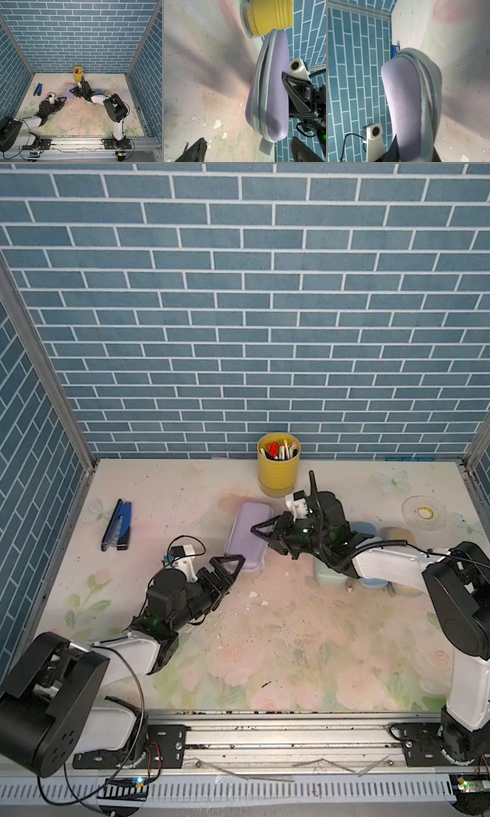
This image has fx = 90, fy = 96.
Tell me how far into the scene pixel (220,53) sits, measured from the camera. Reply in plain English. About 21.0 cm from the camera.
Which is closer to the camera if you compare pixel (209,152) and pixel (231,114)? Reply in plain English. Pixel (209,152), it seems.
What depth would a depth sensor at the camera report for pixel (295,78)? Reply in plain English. 16.4 cm.
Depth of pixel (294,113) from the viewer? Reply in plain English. Depth: 16.7 cm.
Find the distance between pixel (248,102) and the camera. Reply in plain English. Around 12.5 cm.
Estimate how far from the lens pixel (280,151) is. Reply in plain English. Pixel (280,151) sits about 64.3 cm away.
